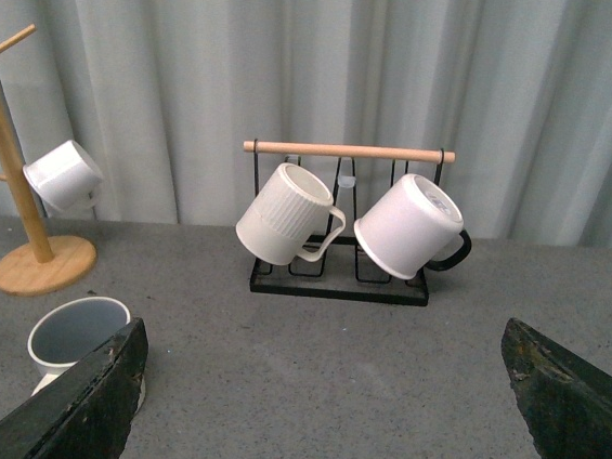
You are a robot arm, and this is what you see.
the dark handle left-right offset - 19 cm right
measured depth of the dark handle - 51 cm
